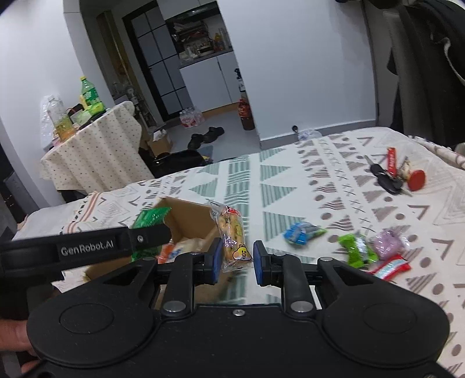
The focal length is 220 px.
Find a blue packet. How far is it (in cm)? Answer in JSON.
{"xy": [302, 233], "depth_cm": 29.9}
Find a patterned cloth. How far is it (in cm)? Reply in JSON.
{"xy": [291, 180], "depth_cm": 44.4}
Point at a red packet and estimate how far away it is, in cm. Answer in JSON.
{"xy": [389, 267], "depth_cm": 21.7}
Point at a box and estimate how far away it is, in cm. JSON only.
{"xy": [189, 215], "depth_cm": 35.2}
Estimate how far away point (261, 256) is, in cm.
9.9
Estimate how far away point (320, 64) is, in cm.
116.3
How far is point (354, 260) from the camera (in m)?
0.249
